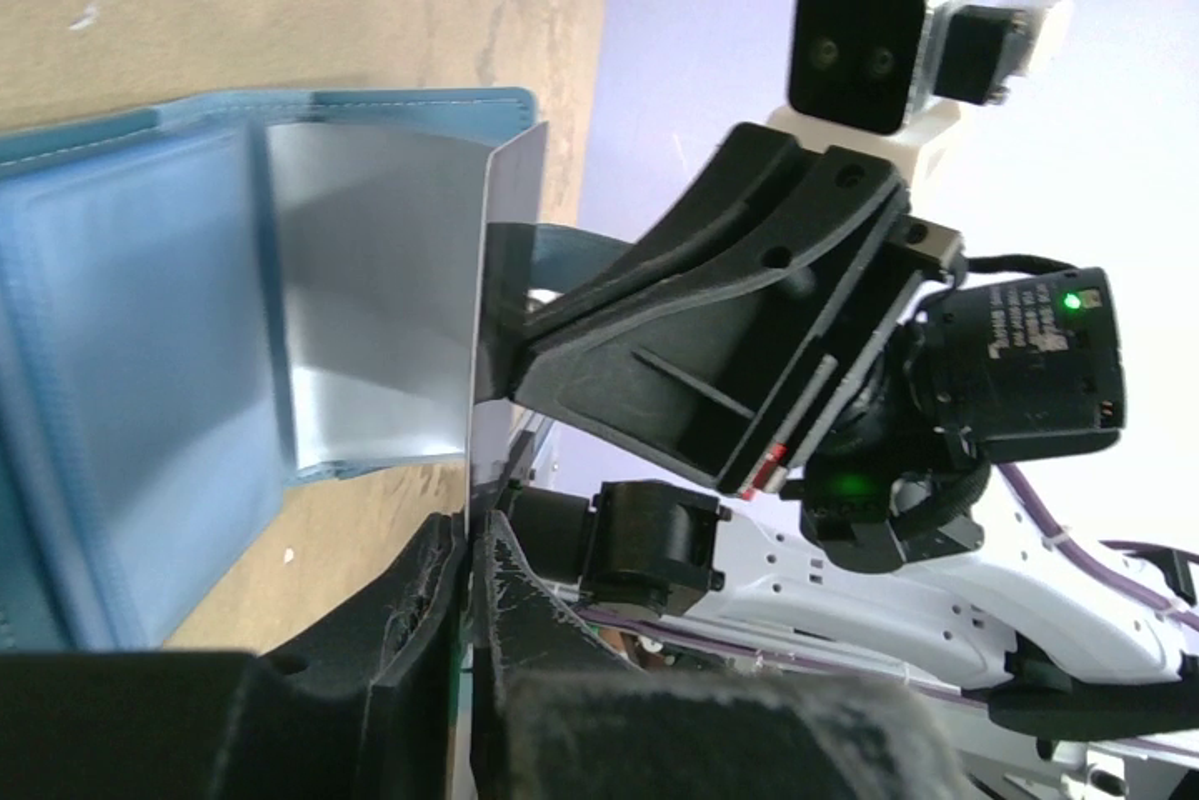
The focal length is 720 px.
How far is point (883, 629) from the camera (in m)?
0.447
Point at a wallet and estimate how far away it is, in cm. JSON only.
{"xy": [150, 292], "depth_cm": 12.8}
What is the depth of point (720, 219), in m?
0.201
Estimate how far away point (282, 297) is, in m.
0.171
